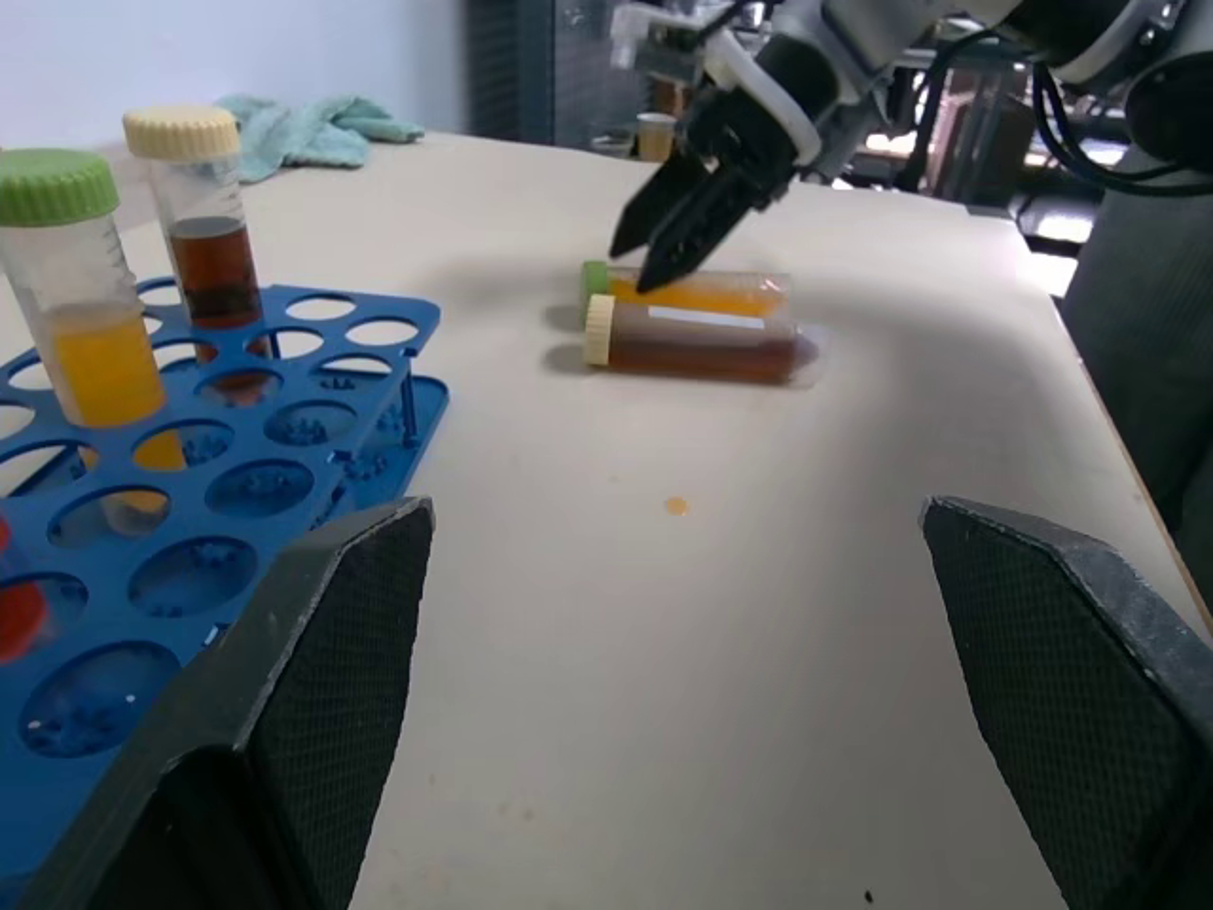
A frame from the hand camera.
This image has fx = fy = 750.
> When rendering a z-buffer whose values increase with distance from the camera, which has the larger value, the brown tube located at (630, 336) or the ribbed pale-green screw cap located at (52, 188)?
the brown tube
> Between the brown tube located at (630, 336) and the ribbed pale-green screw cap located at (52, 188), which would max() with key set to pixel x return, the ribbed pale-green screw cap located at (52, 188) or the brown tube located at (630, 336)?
the brown tube
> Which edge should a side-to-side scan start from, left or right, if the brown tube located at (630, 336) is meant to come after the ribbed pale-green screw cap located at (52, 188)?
left
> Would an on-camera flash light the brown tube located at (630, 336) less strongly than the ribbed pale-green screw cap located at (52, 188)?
yes
